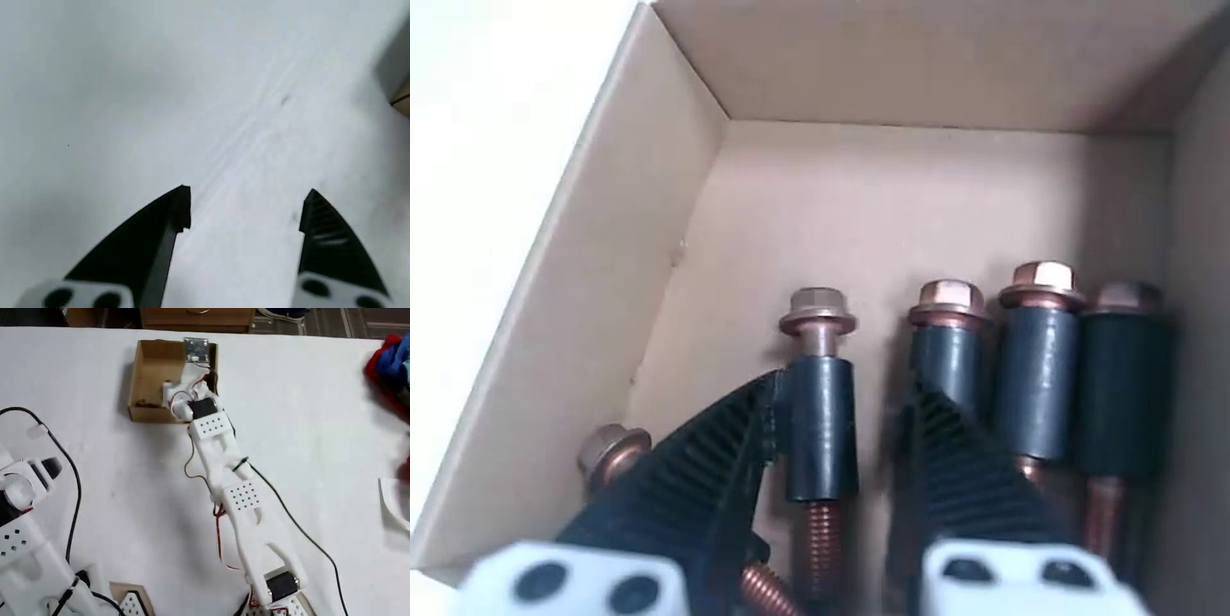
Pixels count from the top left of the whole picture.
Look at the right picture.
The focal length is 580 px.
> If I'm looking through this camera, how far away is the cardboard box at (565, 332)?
~15.6 centimeters
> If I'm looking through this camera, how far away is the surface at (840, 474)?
~14.2 centimeters
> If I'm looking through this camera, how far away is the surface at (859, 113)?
~19.6 centimeters
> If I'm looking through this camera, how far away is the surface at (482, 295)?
~20.9 centimeters
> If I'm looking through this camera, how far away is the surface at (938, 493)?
~9.5 centimeters
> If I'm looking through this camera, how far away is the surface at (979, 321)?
~15.0 centimeters
